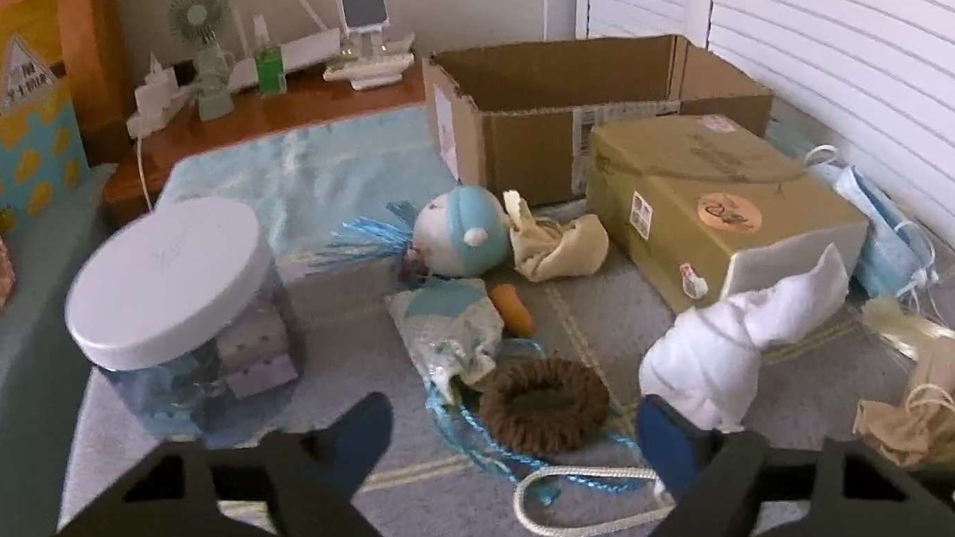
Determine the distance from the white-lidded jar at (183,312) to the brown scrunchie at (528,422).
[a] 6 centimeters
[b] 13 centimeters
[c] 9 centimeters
b
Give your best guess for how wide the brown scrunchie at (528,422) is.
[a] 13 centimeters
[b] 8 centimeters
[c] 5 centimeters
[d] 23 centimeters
c
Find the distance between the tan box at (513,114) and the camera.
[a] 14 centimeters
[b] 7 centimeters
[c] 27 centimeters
c
